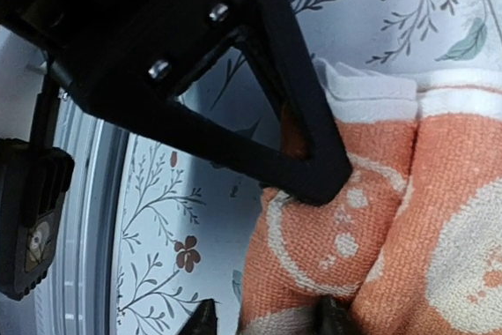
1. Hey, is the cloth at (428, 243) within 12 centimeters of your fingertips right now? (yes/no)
yes
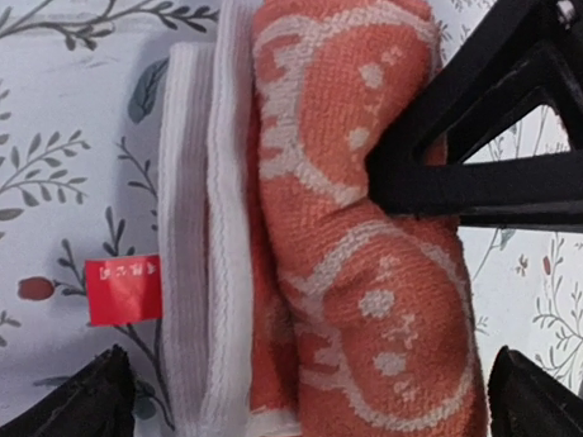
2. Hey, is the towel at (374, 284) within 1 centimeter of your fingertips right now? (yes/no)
no
